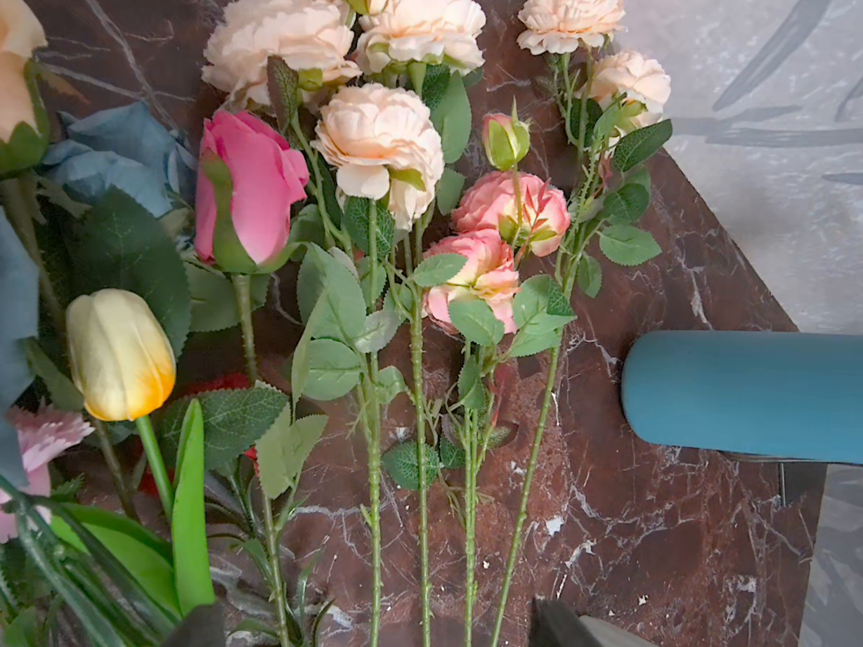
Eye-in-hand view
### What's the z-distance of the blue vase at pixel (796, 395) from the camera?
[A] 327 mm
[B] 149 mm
[A]

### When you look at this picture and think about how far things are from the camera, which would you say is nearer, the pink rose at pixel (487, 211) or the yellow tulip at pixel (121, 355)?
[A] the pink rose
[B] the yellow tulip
[B]

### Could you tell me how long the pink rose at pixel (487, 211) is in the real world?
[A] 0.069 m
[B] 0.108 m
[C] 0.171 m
[A]

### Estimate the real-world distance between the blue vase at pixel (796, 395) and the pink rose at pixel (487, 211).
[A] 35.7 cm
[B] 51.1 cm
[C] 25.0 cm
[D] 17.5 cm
[C]

